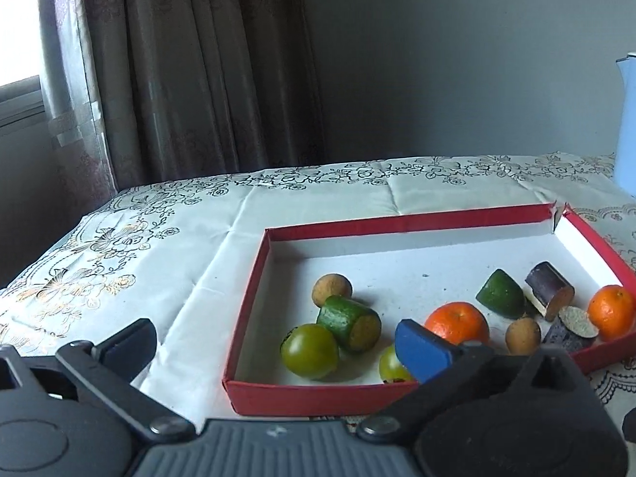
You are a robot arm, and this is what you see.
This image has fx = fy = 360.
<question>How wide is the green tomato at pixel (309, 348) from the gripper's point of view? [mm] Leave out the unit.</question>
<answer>34</answer>
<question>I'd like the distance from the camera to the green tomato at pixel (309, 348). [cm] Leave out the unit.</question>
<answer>20.6</answer>
